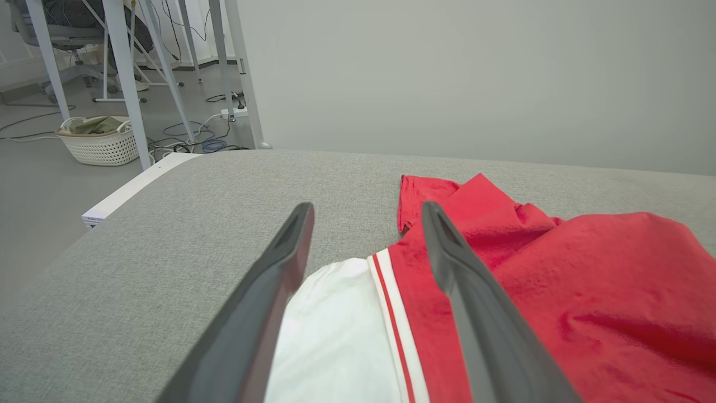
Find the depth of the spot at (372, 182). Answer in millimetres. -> Approximately 360 millimetres.
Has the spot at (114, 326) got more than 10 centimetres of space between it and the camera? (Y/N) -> Y.
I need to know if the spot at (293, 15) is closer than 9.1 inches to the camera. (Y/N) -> N.
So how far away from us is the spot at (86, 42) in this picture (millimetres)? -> Estimated at 1799 millimetres.
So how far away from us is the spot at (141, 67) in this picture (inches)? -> I'd say 89.7 inches.
